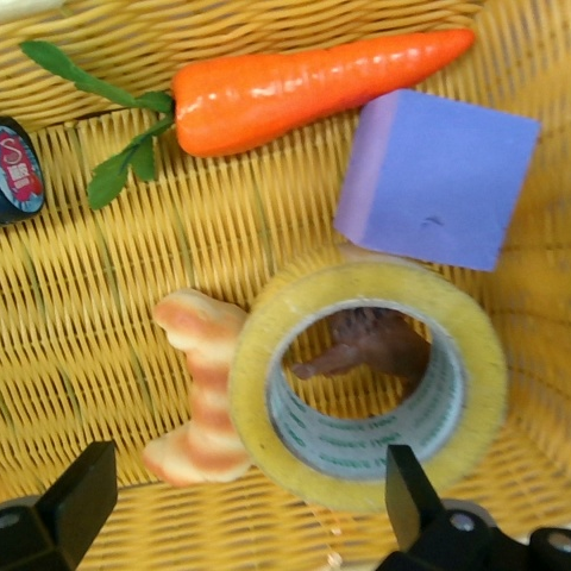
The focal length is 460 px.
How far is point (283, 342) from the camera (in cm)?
18.2
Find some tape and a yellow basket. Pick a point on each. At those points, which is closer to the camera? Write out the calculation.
Tape: at (326, 458), depth ≈ 20.6 cm
Yellow basket: at (36, 353), depth ≈ 26.6 cm
Comparison: 20.6 < 26.6
Closer: tape
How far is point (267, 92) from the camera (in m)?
0.198
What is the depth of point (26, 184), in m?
0.218
